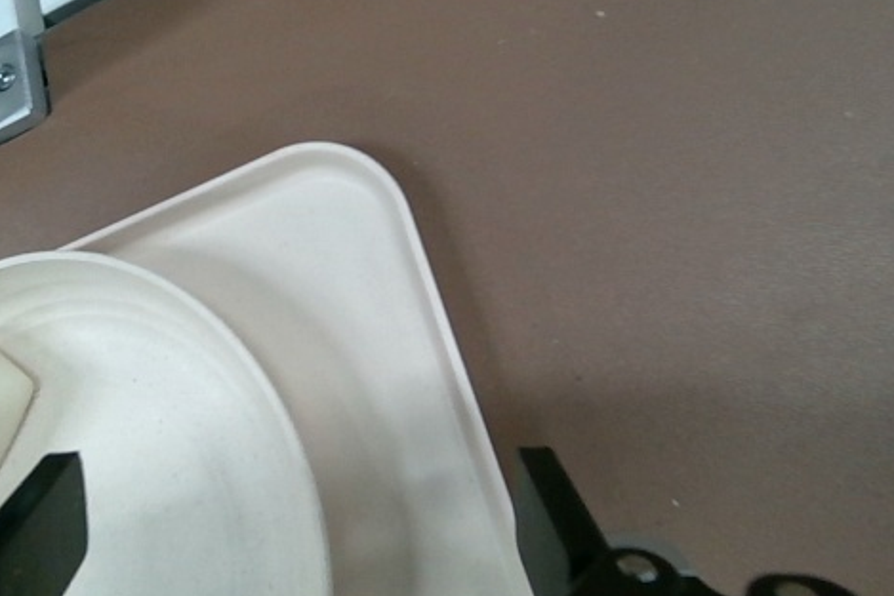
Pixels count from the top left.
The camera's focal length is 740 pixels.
Are my finger tips less than 0.05 m off from the tray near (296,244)? Yes or no? No
